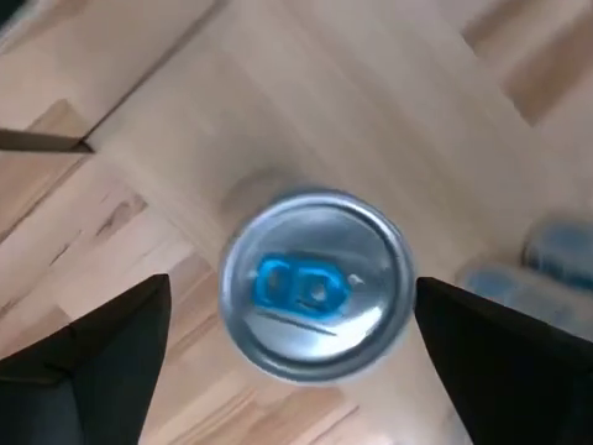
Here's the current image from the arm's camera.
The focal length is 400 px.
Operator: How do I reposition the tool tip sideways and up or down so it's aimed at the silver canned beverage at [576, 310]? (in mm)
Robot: right by 131 mm, then down by 45 mm
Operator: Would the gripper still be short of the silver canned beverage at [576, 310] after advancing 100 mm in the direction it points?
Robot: nope
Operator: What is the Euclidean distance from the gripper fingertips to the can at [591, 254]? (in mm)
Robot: approx. 189 mm
